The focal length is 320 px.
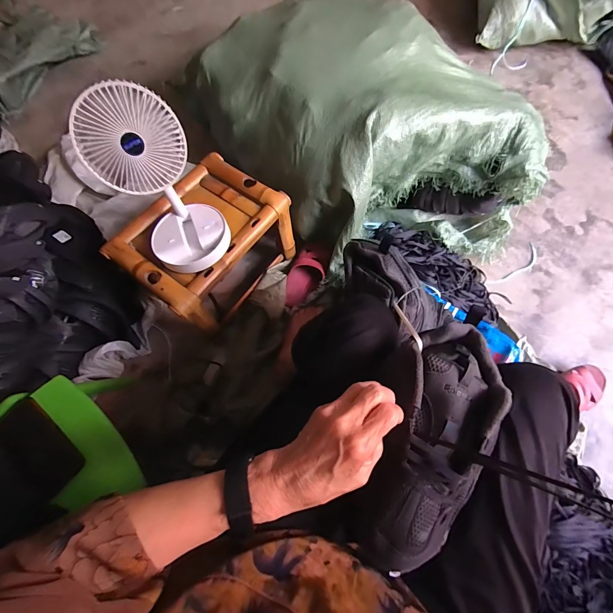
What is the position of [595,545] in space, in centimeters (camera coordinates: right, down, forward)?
(55.6, 45.9, 61.6)

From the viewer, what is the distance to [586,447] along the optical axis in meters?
0.753

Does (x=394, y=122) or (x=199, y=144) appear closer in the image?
(x=394, y=122)

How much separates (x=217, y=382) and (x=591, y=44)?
1985 mm

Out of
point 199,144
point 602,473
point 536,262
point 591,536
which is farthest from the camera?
point 199,144

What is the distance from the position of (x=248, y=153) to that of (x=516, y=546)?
3.153ft

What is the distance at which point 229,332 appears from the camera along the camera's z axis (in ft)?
2.775

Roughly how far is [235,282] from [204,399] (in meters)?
0.362

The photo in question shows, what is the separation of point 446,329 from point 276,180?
0.619 meters

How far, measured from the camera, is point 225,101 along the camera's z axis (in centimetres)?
88.7

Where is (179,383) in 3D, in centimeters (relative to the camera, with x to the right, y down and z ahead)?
(-32.0, 19.3, 80.6)

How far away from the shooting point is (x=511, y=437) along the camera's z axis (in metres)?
0.344

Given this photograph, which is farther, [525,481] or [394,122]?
[394,122]

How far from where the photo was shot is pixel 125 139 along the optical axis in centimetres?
52.0

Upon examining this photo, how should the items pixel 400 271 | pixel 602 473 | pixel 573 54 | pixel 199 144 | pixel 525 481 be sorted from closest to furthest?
pixel 525 481, pixel 400 271, pixel 602 473, pixel 199 144, pixel 573 54

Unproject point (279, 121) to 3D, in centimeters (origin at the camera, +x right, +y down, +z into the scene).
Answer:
(-6.5, -45.4, 78.8)

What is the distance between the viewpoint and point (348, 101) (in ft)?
2.340

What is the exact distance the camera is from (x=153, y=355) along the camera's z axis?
864 millimetres

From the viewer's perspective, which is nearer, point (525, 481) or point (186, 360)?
point (525, 481)

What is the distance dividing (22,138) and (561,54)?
2518 mm

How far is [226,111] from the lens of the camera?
2.834 ft

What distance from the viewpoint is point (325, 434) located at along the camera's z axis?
28.4cm

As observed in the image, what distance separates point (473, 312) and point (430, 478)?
7.15 inches
